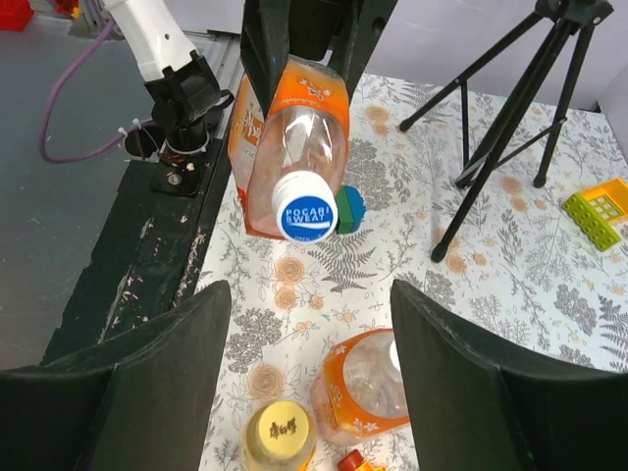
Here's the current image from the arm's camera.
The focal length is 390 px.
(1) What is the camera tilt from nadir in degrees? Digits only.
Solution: 33
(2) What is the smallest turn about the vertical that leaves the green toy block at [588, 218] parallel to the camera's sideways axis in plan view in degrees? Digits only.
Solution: 64
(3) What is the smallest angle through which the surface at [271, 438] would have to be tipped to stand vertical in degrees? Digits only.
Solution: 90
